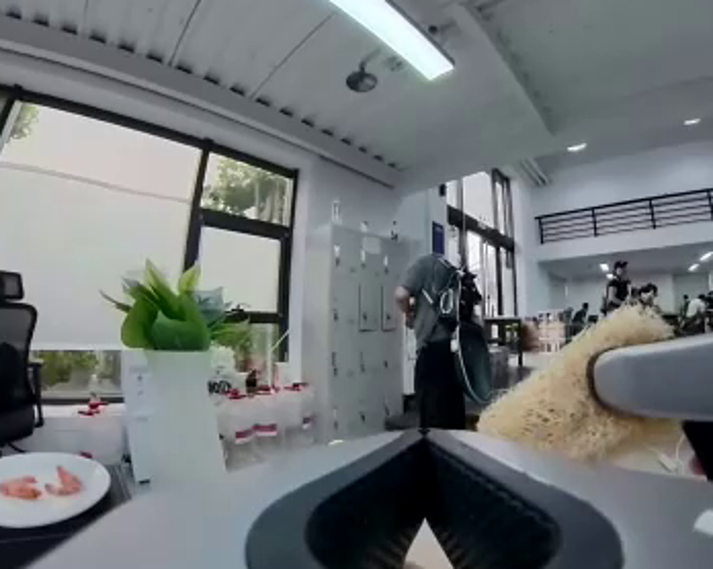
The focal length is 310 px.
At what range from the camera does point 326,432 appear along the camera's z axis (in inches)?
97.22

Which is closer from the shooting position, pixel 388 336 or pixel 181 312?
pixel 181 312

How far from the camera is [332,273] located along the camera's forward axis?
8.553 feet

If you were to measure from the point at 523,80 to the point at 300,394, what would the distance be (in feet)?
10.242

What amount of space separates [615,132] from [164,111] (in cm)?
373.8

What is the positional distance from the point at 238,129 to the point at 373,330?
218.4cm

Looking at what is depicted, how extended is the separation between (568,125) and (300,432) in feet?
11.941

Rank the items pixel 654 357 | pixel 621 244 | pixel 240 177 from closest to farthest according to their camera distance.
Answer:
pixel 654 357 < pixel 240 177 < pixel 621 244

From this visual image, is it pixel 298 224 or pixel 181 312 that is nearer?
pixel 181 312

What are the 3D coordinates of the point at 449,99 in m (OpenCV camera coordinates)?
(0.763, -1.645, 2.359)

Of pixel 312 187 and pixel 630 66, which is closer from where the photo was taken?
pixel 630 66

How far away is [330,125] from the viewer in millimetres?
2920

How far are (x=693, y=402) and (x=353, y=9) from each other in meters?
1.848

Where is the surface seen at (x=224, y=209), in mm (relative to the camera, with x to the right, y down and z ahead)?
(-1228, -676, 2780)

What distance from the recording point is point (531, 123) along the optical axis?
7.395 ft

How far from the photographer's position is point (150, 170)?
2339mm

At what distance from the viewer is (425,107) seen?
2.520m

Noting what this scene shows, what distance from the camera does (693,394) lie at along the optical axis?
0.058 metres

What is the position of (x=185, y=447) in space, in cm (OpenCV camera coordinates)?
(-18.8, 17.1, 29.9)

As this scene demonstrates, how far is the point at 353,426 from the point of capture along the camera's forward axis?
259.4 cm

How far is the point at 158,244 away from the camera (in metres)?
2.389

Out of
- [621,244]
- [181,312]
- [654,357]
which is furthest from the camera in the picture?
[621,244]

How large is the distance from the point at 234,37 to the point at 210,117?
2.450ft
